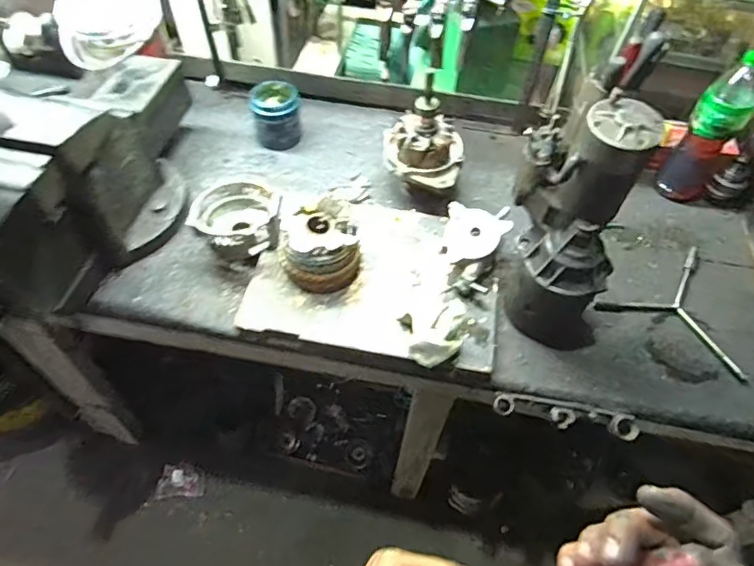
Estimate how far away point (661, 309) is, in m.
0.805
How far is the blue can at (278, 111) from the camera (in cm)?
102.0
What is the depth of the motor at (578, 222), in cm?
66.5
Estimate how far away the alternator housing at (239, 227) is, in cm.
85.1
